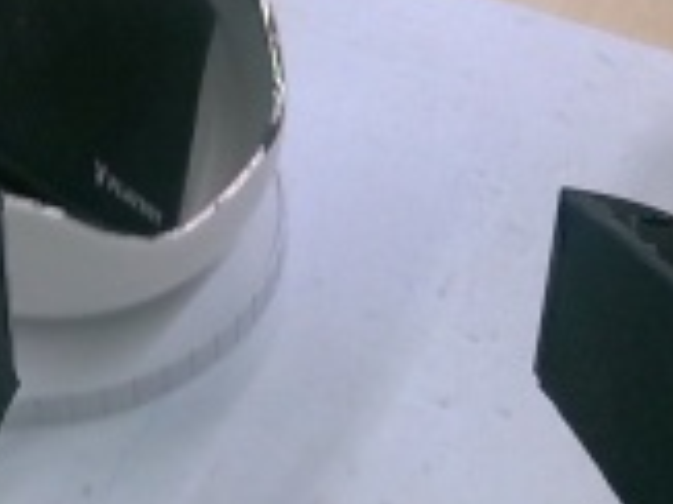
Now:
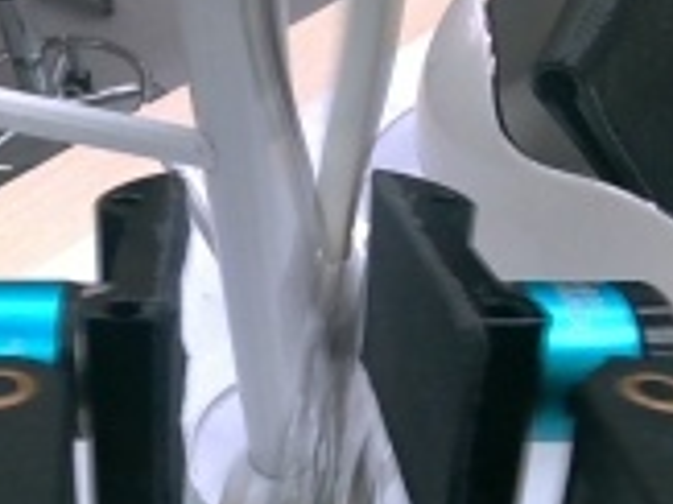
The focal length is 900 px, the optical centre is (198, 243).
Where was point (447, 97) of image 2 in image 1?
out of view
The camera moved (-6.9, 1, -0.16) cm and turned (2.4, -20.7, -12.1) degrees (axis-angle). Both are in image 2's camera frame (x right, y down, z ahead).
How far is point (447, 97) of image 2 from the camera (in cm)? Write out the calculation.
In image 1: out of view, so can't triangulate
Depth by eye ≈ 25.7 cm
